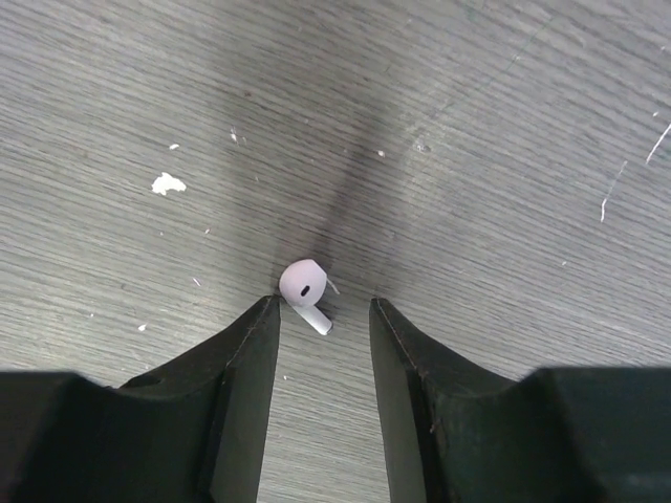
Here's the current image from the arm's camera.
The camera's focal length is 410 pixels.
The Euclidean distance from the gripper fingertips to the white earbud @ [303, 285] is 1.2 centimetres.
